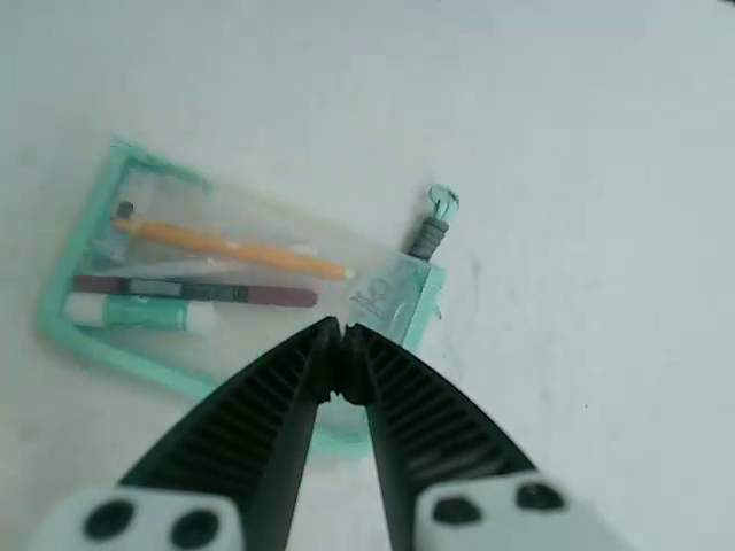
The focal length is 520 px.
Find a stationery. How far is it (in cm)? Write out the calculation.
Position in the image: (230, 250)
Opposite edges: (115, 223), (350, 274)
Span in pixels = √((350 - 115)² + (274 - 223)²) = 240 px
Physical span ≈ 15.0 cm
Depth = focal length · physical span / span in pixels = 520 · 15.0 / 240 = 32.5 cm
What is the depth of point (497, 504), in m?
0.080
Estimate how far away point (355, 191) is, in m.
0.346
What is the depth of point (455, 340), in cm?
33.1
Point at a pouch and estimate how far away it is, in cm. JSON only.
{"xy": [391, 293], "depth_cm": 33.0}
